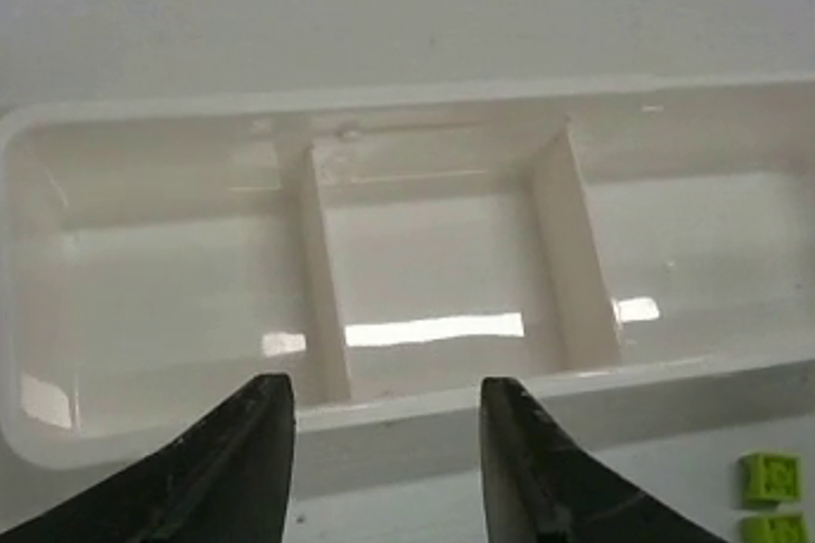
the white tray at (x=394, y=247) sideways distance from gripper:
Left: 8 mm.
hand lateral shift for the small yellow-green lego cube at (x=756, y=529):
Right: 118 mm.
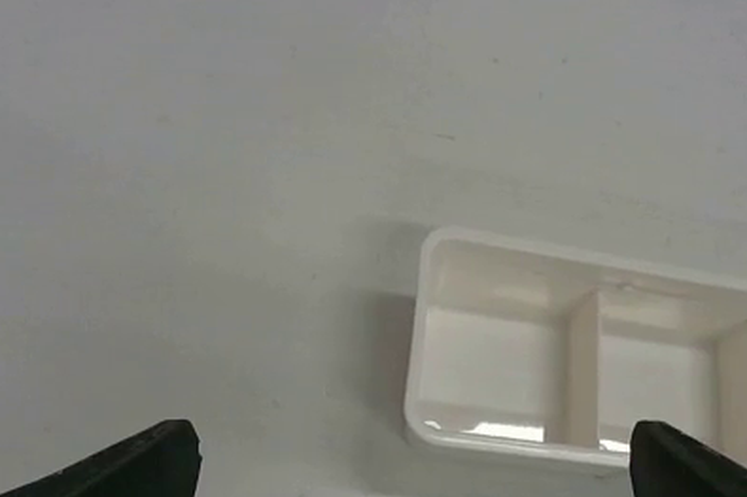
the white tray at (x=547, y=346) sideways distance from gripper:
Right: 55 mm.
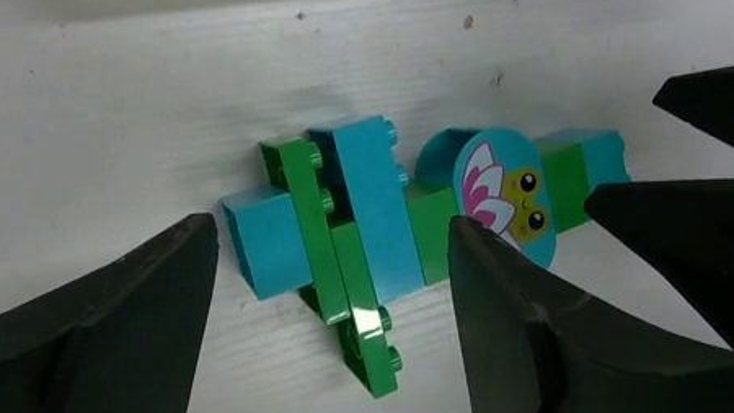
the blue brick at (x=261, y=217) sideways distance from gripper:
Left: 27 mm.
